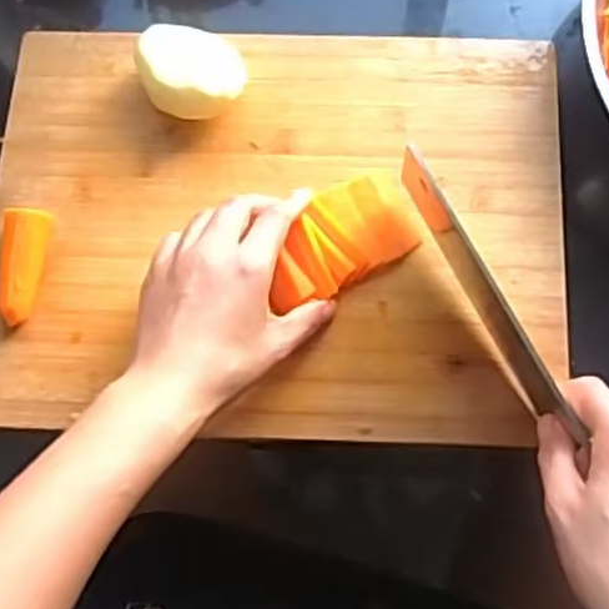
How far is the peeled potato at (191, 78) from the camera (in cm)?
55.0
